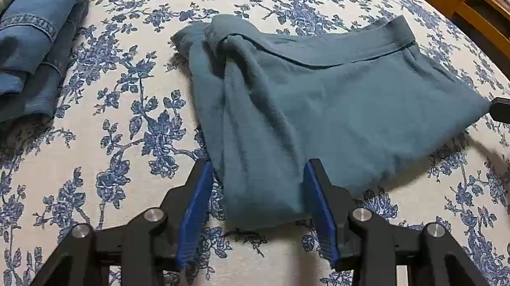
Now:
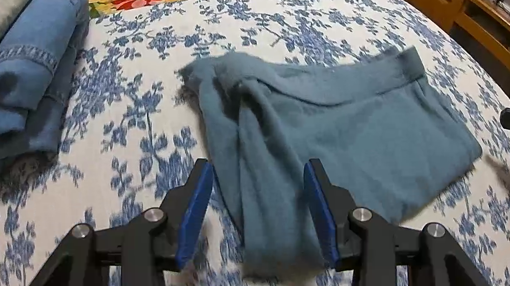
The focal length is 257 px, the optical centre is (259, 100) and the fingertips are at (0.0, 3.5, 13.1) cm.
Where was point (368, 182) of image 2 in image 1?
[356, 139]
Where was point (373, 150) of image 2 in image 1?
[361, 109]
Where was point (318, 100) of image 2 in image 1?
[305, 62]
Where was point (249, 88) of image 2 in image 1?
[234, 43]
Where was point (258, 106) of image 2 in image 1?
[243, 60]
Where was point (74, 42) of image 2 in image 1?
[74, 19]
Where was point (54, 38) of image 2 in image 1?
[54, 11]
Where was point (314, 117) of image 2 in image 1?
[301, 76]
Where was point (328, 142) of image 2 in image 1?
[314, 100]
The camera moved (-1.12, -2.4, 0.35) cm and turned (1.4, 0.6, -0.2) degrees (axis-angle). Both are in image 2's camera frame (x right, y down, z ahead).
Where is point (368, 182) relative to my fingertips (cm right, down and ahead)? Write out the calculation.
Same point in image 1: (356, 139)
Lens distortion: too large to triangulate
Estimated depth ~ 14.8 cm
Right of the camera ~ 7.0 cm
Down from the camera ~ 5.3 cm
From the fingertips = (right, down, depth) - fingertips = (7.0, 5.3, 14.8) - (0.0, 3.5, 13.1) = (7.0, 1.8, 1.7) cm
Between the fingers? no
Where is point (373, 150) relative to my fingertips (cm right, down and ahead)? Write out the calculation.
Same point in image 1: (361, 109)
Lens distortion: too large to triangulate
Estimated depth ~ 16.6 cm
Right of the camera ~ 8.0 cm
Down from the camera ~ 3.6 cm
From the fingertips = (right, down, depth) - fingertips = (8.0, 3.6, 16.6) - (0.0, 3.5, 13.1) = (8.0, 0.1, 3.5) cm
Between the fingers? no
